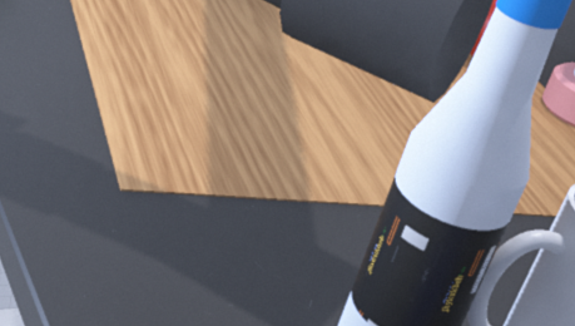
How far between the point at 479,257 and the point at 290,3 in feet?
0.538

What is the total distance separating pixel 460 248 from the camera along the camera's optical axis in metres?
0.492

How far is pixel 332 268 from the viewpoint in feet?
2.071

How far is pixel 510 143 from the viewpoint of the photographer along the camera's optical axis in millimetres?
473

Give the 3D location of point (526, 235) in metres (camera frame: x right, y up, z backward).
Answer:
(0.123, -0.037, -0.533)

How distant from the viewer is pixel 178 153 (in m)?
0.696

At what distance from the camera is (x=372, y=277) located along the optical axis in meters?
0.521

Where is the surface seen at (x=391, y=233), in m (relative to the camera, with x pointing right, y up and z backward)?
(0.051, -0.035, -0.506)

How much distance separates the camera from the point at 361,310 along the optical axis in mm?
531

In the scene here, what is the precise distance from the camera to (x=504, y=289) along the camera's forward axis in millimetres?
665

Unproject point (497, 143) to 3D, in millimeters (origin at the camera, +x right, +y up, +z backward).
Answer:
(96, 9, -471)

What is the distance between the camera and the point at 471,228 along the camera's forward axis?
486 millimetres

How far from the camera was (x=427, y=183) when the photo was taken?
1.585ft
